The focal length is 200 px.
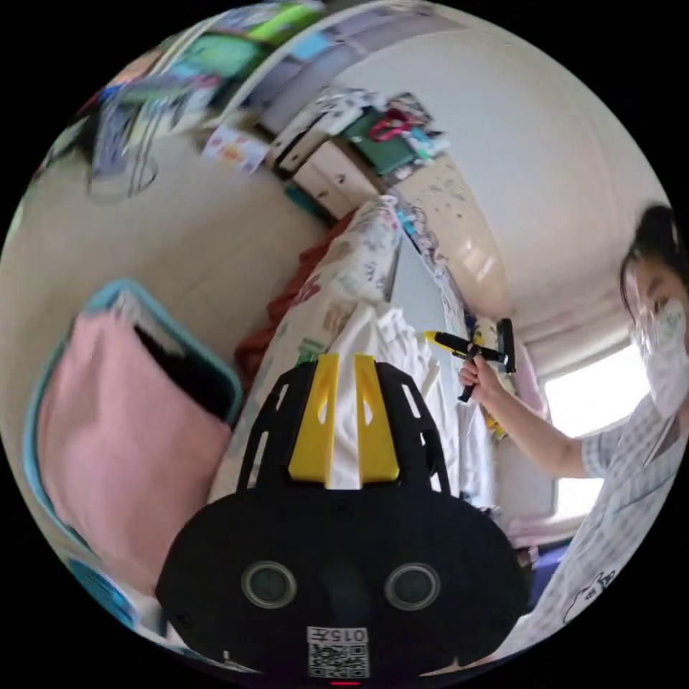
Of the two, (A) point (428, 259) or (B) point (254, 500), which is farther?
(A) point (428, 259)

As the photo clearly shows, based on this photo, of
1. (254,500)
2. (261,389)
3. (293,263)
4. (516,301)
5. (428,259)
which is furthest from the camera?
(516,301)

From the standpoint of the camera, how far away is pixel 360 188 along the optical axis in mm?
1087

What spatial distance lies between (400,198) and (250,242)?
1228 millimetres

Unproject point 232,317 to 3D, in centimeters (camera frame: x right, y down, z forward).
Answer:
(-43.9, -13.4, 69.9)

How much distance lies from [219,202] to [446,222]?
6.063 feet

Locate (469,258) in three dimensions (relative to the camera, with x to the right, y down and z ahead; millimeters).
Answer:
(1312, -998, 1787)

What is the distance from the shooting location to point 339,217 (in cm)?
128.2

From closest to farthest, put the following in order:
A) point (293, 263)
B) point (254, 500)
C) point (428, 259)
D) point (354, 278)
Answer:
point (254, 500) < point (354, 278) < point (293, 263) < point (428, 259)

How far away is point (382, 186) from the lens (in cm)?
111.5

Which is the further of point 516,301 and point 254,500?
point 516,301

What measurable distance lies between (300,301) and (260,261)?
23.89 inches

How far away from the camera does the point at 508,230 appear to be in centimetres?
143.5

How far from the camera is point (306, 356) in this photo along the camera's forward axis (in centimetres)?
34.0

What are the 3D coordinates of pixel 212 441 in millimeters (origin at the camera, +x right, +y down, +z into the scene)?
(-205, 137, 251)

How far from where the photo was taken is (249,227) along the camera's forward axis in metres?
0.870

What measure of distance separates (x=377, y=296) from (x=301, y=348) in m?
0.330

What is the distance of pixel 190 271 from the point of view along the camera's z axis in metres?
0.613

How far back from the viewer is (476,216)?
56.48 inches

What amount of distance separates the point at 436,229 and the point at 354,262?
1602 millimetres

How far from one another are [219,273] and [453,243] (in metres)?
2.030

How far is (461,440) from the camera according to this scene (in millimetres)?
759

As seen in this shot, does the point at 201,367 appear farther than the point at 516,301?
No
